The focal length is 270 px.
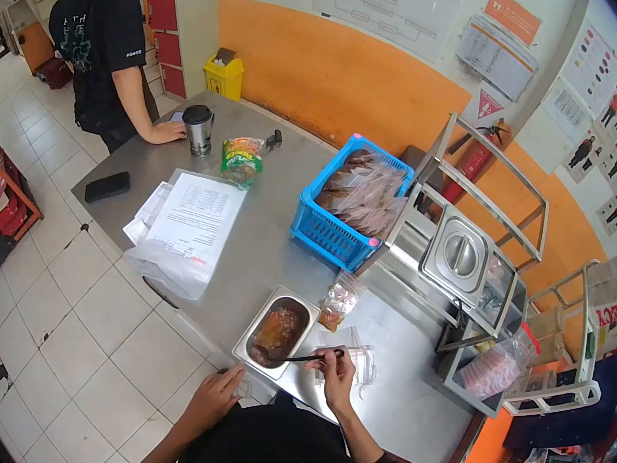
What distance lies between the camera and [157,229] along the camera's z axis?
0.65 meters

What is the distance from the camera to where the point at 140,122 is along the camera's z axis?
2.276ft

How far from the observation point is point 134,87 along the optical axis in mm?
610

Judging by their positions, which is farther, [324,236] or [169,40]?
[169,40]

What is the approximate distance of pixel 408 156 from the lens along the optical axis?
4.933 ft

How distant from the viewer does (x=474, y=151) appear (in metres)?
1.38

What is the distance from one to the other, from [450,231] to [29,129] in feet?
11.48

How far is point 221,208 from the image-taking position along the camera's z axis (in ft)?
2.38

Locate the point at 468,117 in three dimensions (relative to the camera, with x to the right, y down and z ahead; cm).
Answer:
(95.0, -64.3, 126.8)

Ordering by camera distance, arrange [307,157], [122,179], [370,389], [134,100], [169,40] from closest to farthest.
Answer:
[370,389] → [134,100] → [122,179] → [307,157] → [169,40]

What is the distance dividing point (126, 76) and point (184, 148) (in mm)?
332

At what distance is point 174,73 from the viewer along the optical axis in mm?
1903

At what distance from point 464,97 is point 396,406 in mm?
1507

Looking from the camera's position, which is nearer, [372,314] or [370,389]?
[370,389]

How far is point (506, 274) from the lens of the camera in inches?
30.85

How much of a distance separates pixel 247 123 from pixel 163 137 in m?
0.31

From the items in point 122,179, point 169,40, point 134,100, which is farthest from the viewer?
point 169,40

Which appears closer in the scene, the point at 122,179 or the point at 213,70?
the point at 122,179

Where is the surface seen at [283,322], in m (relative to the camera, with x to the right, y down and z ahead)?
(-0.053, 0.205, 0.590)

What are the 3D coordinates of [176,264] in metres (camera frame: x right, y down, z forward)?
(-0.307, 0.077, 0.580)

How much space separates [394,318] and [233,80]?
6.884 ft

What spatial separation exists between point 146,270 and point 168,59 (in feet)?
6.95

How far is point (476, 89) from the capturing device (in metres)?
1.14
